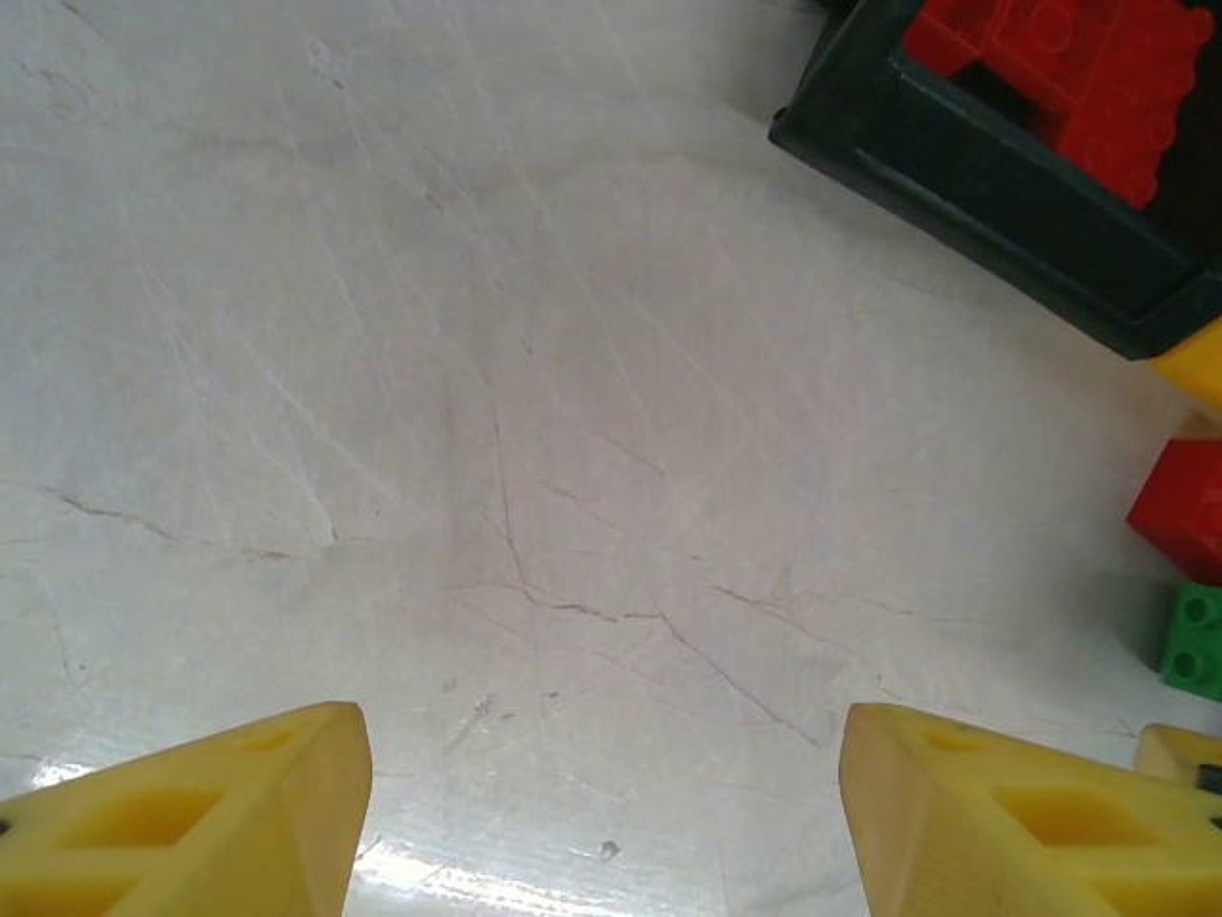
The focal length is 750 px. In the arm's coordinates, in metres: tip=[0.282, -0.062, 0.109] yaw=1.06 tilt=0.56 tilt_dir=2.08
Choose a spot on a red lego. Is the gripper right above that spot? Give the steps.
Red lego: pixel (1184, 505)
Where the gripper would land: (485, 613)
Offset right in the picture ~ 0.207 m
Offset up in the picture ~ 0.022 m
Picture right, in the arm's axes = (cos(yaw), sin(yaw)) = (cos(1.06), sin(1.06)) = (0.489, 0.872)
Picture up, in the arm's axes = (-sin(yaw), cos(yaw)) = (-0.872, 0.489)
Move = offset right * picture right + offset up * picture up = 0.207 * (0.489, 0.872) + 0.022 * (-0.872, 0.489) = (0.082, 0.191) m
Target = tip + move = (0.282, -0.062) + (0.082, 0.191) = (0.364, 0.129) m
Distance to move = sqrt(0.082**2 + 0.191**2) = 0.208 m
Lined up (within 0.02 m)? 0.208 >= 0.02, so no
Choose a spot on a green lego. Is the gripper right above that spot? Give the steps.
Green lego: pixel (1200, 640)
Where the gripper would land: (485, 613)
Offset right in the picture ~ 0.209 m
Offset up in the picture ~ -0.018 m
Picture right, in the arm's axes = (cos(yaw), sin(yaw)) = (cos(1.06), sin(1.06)) = (0.489, 0.872)
Picture up, in the arm's axes = (-sin(yaw), cos(yaw)) = (-0.872, 0.489)
Move = offset right * picture right + offset up * picture up = 0.209 * (0.489, 0.872) + (-0.018) * (-0.872, 0.489) = (0.118, 0.173) m
Target = tip + move = (0.282, -0.062) + (0.118, 0.173) = (0.400, 0.111) m
Distance to move = sqrt(0.118**2 + 0.173**2) = 0.209 m
Lined up (within 0.02 m)? 0.209 >= 0.02, so no
